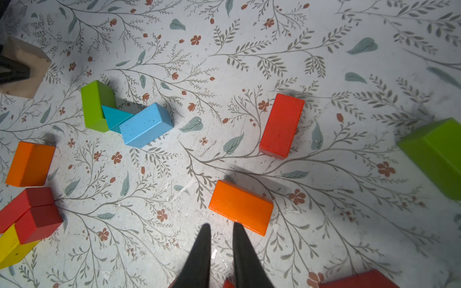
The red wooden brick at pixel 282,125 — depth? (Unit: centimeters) about 16.7 centimetres
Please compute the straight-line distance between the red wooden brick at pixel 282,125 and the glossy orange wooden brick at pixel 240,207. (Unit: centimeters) about 8.8 centimetres
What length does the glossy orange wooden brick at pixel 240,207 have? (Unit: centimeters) about 6.0 centimetres
